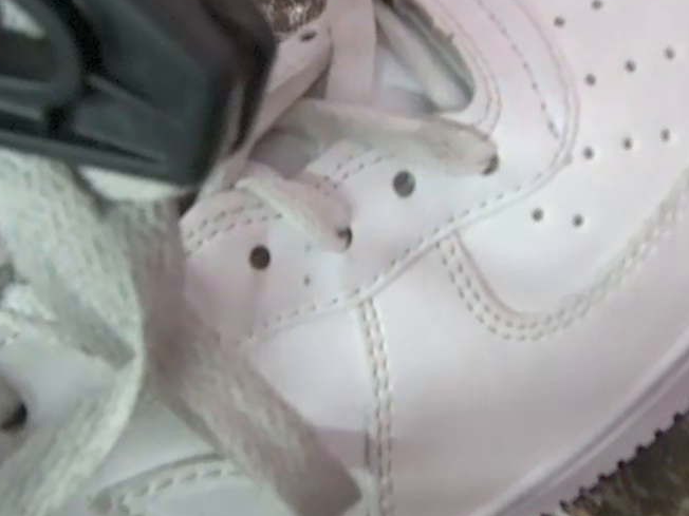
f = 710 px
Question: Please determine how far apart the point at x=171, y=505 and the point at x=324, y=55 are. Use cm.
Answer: around 6.9 cm

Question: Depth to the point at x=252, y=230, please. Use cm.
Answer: around 11.3 cm

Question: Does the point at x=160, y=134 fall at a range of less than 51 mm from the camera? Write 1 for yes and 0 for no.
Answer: 0

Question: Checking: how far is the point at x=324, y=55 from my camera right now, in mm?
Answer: around 116 mm

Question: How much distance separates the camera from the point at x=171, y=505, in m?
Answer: around 0.112 m

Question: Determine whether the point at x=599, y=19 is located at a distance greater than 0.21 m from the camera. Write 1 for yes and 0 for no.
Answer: 0

